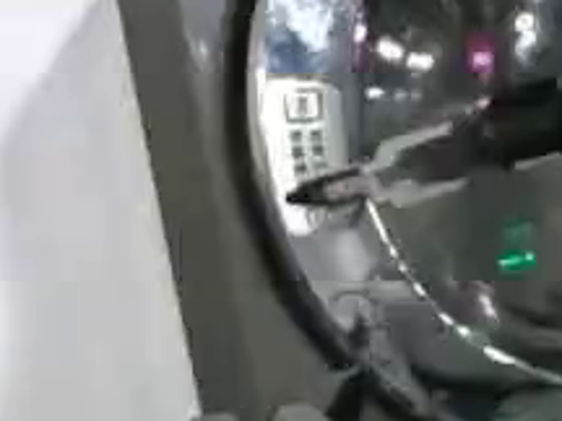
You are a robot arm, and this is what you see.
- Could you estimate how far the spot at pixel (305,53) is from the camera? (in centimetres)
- 58.9 cm
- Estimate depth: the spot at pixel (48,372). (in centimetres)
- 134.4 cm
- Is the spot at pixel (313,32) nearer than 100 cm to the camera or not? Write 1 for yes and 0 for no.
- 1
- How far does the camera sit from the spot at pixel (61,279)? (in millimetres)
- 1343 mm
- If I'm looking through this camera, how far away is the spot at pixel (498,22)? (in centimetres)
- 60.5 cm
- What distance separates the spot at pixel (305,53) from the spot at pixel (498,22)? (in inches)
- 5.6 in
